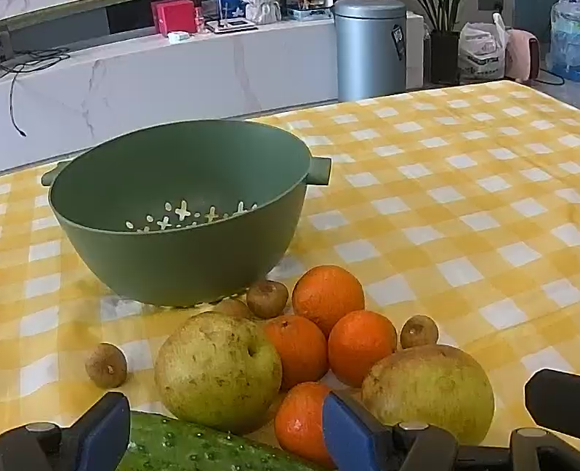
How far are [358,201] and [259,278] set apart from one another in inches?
6.30

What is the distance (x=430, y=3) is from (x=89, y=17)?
1.30 meters

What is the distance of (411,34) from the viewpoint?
1916mm

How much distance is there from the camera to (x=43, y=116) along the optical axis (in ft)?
5.23

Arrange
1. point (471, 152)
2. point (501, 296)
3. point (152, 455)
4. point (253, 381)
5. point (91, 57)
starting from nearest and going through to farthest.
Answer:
1. point (152, 455)
2. point (253, 381)
3. point (501, 296)
4. point (471, 152)
5. point (91, 57)

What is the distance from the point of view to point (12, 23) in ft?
5.38

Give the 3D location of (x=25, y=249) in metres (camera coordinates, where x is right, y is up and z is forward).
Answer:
(-0.237, -0.010, 0.449)

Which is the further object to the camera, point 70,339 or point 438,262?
point 438,262

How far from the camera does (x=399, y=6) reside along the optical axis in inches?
64.06

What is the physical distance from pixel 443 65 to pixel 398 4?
49.6 centimetres

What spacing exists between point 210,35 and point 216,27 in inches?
2.83

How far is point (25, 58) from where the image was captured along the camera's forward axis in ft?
5.52

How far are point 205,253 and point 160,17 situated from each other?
1.70m

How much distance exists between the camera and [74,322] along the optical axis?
1.155 feet

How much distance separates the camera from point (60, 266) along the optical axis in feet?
1.39

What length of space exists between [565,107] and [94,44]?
162.9cm

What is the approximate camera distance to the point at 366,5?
5.333 feet

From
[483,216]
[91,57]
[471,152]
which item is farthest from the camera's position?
[91,57]

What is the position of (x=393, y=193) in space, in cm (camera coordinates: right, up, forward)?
(9.7, 4.0, 50.2)

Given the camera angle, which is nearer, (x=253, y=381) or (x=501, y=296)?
(x=253, y=381)

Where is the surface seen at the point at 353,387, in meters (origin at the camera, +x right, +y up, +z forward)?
(0.038, -0.086, 0.302)

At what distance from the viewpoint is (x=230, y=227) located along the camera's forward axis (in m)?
0.32
